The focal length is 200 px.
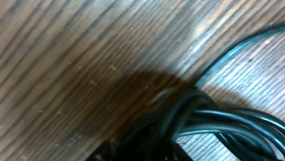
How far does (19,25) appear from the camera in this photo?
9.2 centimetres

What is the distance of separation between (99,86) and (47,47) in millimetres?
32

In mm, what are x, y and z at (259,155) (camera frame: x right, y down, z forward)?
(58, 37, 96)

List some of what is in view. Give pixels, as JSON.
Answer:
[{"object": "strands", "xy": [234, 125]}]

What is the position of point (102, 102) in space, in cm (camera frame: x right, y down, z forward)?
(-2.1, 1.2, 10.4)

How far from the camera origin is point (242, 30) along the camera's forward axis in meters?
0.098

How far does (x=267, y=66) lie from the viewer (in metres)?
0.104

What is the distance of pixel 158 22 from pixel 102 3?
2.7 centimetres

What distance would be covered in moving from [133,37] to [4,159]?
9.9 cm

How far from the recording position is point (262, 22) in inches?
3.83

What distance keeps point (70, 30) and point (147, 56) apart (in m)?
0.039

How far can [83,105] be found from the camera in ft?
0.341

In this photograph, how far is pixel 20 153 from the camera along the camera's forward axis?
0.110m

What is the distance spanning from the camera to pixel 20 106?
102mm

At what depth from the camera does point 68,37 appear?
94 millimetres
